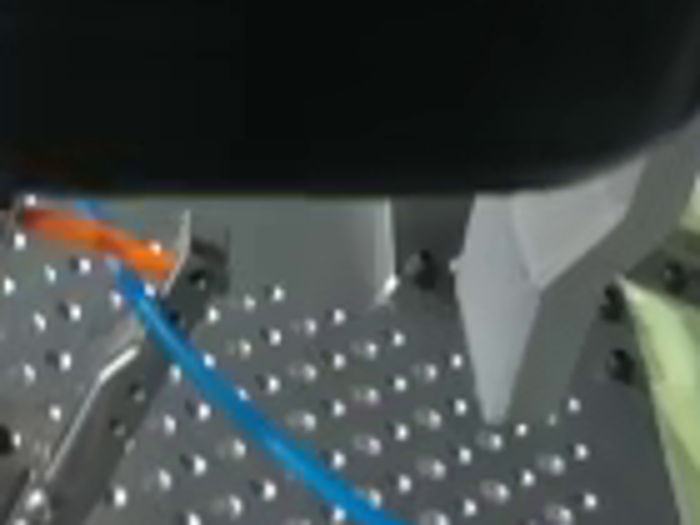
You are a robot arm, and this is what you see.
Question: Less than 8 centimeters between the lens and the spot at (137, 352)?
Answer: No.

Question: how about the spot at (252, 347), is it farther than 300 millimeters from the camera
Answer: Yes.

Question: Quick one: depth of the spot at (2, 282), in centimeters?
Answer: Roughly 40 centimeters from the viewpoint.

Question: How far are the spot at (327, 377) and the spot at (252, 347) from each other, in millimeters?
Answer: Estimated: 23 millimeters.

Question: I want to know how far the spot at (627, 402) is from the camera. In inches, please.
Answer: I'd say 20 inches.

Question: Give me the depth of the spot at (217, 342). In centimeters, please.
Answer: 43 centimeters or so.

